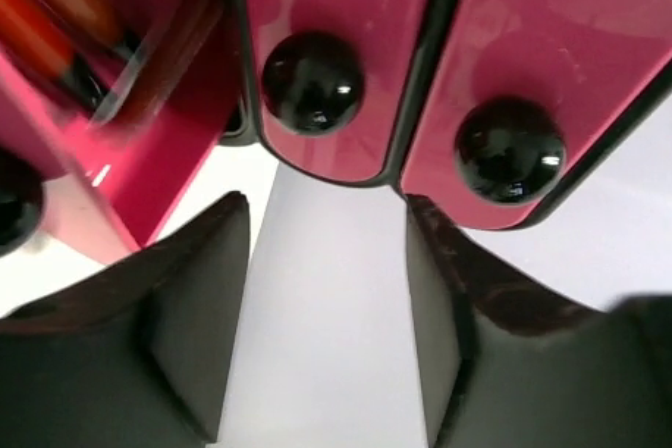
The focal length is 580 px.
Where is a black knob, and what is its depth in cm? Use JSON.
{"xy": [314, 80], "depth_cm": 16.0}
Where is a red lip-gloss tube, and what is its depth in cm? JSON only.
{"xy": [13, 16], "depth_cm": 14.1}
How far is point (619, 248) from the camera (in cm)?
64.5
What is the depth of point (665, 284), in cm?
64.0
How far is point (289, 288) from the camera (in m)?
0.690
